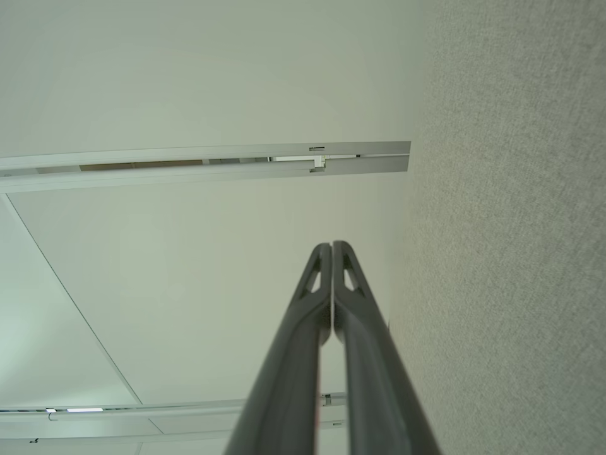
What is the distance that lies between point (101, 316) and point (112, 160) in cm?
55.9

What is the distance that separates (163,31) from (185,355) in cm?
98.9

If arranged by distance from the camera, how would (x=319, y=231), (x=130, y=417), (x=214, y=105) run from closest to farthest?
(x=214, y=105), (x=319, y=231), (x=130, y=417)

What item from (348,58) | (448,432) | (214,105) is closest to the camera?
(448,432)

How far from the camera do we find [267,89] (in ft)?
2.13

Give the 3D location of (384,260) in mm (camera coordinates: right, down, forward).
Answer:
(238, 94, 889)

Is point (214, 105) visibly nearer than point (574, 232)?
No

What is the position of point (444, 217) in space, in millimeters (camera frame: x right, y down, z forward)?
(134, -9, 288)

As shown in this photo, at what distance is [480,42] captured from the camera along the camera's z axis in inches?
8.62

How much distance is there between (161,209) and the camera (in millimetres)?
802

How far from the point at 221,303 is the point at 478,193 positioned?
889mm

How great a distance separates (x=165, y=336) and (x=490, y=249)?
3.591 feet

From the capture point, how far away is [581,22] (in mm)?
133

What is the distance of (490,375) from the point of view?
0.22 m

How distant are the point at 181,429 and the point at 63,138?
1.25m

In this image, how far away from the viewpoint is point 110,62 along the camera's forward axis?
631 millimetres

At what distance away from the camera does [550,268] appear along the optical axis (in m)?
0.16

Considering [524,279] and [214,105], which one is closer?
[524,279]

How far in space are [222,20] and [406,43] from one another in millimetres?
355

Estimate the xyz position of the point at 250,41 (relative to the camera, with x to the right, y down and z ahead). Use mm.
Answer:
(-101, -361, 603)

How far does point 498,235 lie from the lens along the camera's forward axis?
20.6 cm

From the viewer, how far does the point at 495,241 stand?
0.21 m

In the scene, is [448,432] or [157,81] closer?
[448,432]
